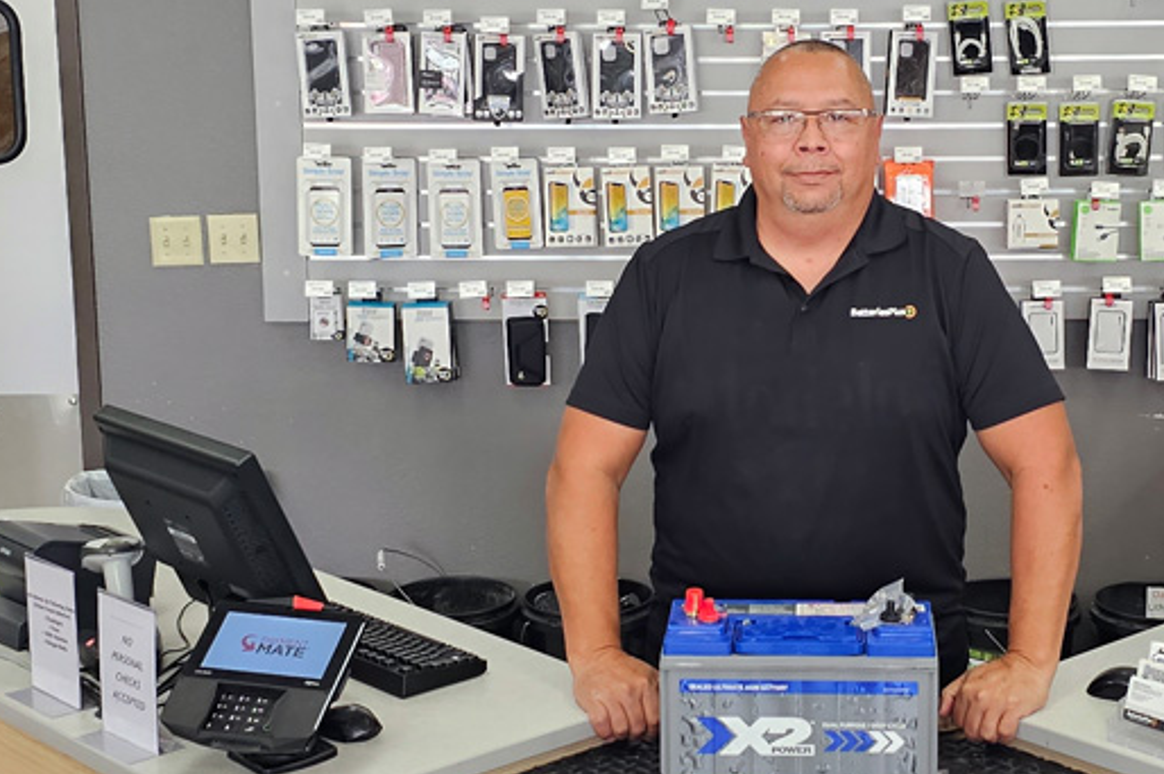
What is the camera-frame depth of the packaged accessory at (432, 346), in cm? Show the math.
Edges: (425, 299), (432, 383)
Actual span across the line of sight: about 23.4 cm
Apparent span = sqrt((432 - 425)^2 + (383 - 299)^2) = 84 px
Focal length: about 1760 px
Depth = focal length * actual span / apparent span = 1760 * 23.4 / 84 = 490.3 cm
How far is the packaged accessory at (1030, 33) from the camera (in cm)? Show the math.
Edges: (1024, 0), (1030, 75)
Actual span across the line of sight: about 20.4 cm
Apparent span = sqrt((1030 - 1024)^2 + (75 - 0)^2) = 75 px
Depth = focal length * actual span / apparent span = 1760 * 20.4 / 75 = 478.7 cm
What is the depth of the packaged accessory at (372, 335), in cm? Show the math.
Edges: (372, 299), (372, 364)
Actual span across the line of sight: about 18.0 cm
Apparent span = 364 - 299 = 65 px
Depth = focal length * actual span / apparent span = 1760 * 18.0 / 65 = 487.4 cm
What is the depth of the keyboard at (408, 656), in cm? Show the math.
Edges: (361, 629), (483, 674)
Actual span across the line of sight: about 20.7 cm
Apparent span = sqrt((483 - 361)^2 + (674 - 629)^2) = 130 px
Depth = focal length * actual span / apparent span = 1760 * 20.7 / 130 = 280.2 cm
